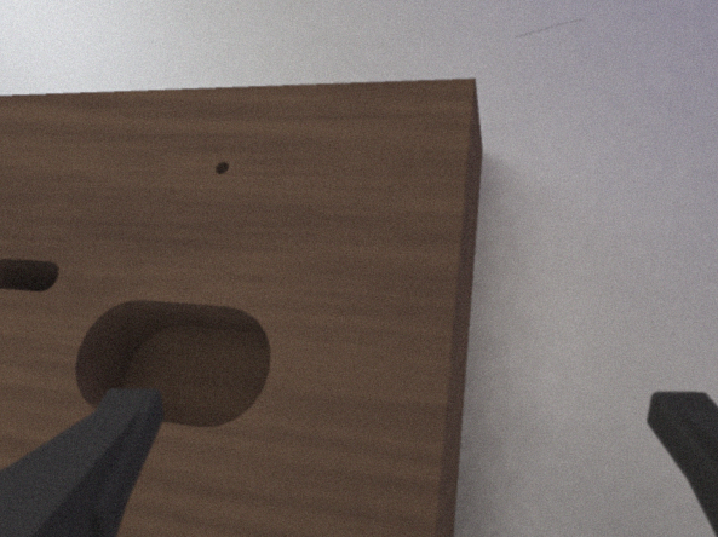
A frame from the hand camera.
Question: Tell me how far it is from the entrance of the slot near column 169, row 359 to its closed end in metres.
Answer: approximately 0.029 meters

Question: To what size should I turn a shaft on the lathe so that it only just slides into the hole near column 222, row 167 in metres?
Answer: approximately 0.005 meters

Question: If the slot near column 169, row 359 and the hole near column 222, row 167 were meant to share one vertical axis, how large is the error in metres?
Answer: approximately 0.066 meters

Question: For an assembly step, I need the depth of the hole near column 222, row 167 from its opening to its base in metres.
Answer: approximately 0.004 meters

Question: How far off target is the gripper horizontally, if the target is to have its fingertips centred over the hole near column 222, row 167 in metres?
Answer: approximately 0.114 meters

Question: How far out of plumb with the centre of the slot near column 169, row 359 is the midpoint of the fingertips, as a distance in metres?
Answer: approximately 0.083 meters

